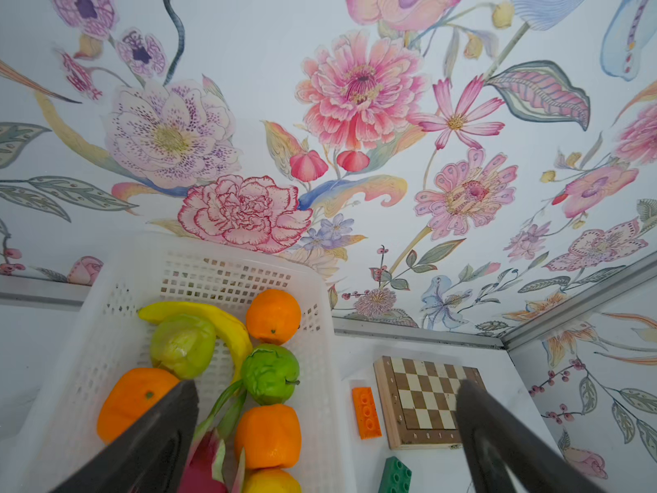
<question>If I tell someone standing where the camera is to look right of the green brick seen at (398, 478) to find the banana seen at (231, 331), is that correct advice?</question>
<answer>No</answer>
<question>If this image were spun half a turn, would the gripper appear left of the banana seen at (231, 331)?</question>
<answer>Yes</answer>
